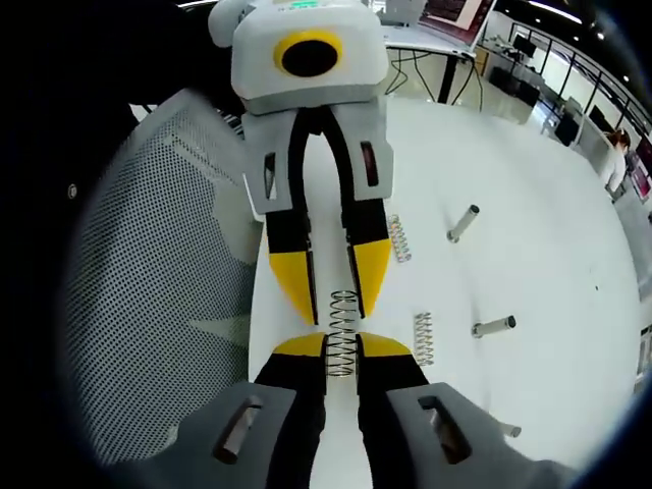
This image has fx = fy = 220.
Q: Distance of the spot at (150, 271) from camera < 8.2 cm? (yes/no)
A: No
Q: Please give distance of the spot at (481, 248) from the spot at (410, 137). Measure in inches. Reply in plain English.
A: distance from the spot at (481, 248) to the spot at (410, 137) is roughly 8.6 in
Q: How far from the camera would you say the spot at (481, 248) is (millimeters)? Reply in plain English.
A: The spot at (481, 248) appears at a camera distance of 219 mm.
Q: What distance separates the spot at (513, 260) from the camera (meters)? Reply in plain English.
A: The spot at (513, 260) sits 0.207 m from the camera.
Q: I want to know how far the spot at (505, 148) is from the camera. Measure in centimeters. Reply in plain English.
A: The z-distance from the camera to the spot at (505, 148) is 32.2 cm.
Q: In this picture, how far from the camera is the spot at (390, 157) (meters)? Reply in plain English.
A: The spot at (390, 157) sits 0.111 m from the camera.
